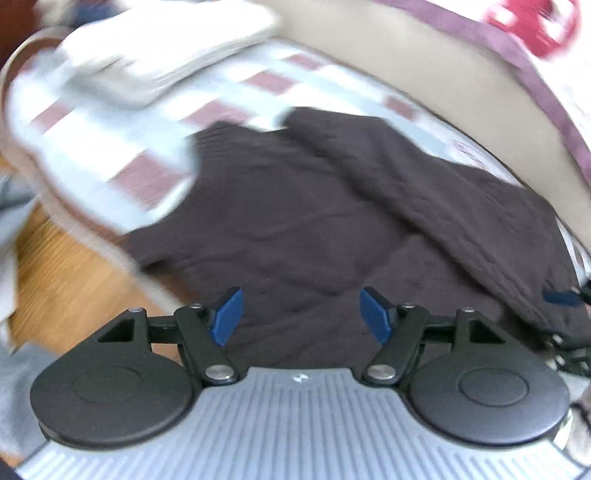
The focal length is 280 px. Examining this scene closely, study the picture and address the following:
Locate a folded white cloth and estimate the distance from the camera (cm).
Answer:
[155, 55], 26.7 cm

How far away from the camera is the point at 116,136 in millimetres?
270

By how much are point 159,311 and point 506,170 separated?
0.68 metres

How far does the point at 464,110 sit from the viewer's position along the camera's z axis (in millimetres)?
450

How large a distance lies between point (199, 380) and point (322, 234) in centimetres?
20.0

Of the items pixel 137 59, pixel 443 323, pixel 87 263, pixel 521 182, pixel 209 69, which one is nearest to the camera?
pixel 443 323

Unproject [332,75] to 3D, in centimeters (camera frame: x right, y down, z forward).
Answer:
(6.5, -31.1, 47.2)

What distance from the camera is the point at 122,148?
0.26 m

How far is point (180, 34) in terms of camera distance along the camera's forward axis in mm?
306

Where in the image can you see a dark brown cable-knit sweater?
(332,222)

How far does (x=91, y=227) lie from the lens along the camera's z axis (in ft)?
0.69

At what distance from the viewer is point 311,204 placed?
0.874 ft

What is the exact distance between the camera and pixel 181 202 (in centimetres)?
24.5

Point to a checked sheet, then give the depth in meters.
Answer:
(111, 155), 0.255 meters

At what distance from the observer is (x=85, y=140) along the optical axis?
0.26 meters

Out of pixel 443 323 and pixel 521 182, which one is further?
pixel 521 182

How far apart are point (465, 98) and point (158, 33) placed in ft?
1.84

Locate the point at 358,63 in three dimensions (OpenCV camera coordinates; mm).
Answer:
(122, -357, 486)

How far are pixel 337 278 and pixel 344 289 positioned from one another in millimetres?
11

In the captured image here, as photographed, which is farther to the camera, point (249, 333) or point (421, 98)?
point (421, 98)
